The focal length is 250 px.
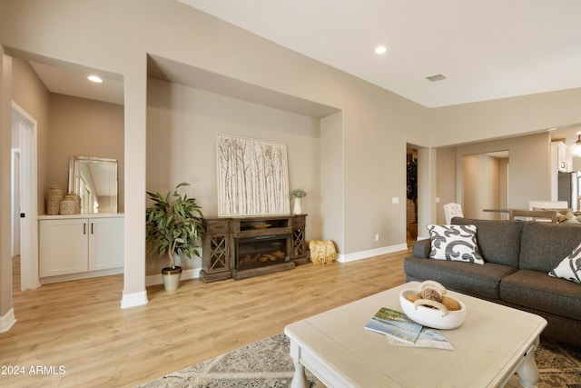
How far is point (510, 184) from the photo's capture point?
6.03 m

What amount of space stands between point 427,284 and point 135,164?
9.33 ft

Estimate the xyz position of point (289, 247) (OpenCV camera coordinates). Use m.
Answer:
(-0.02, 0.87, 4.05)

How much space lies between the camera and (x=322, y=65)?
4.17m

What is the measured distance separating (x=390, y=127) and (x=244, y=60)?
3.34m

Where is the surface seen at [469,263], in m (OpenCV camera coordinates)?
(1.81, 0.70, 2.51)

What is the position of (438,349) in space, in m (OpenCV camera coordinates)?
(0.67, 0.70, 1.12)

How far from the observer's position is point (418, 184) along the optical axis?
6352 mm

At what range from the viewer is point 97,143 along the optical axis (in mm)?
4094

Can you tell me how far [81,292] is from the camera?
2994 mm

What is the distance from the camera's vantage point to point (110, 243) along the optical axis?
3602 millimetres

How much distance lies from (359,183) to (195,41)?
3404 millimetres

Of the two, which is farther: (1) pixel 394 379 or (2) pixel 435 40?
(2) pixel 435 40

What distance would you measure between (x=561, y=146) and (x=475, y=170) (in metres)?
1.90

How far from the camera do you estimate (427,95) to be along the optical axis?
17.4 feet

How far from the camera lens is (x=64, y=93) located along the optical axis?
383 centimetres

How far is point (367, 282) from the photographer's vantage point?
338 centimetres

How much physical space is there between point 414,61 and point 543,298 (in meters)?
3.60

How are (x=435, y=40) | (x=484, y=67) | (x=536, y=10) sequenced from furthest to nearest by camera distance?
(x=484, y=67)
(x=435, y=40)
(x=536, y=10)

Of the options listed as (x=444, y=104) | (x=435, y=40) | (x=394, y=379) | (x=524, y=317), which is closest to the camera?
(x=394, y=379)

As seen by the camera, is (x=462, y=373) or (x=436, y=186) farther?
(x=436, y=186)

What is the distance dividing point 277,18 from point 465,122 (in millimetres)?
4694
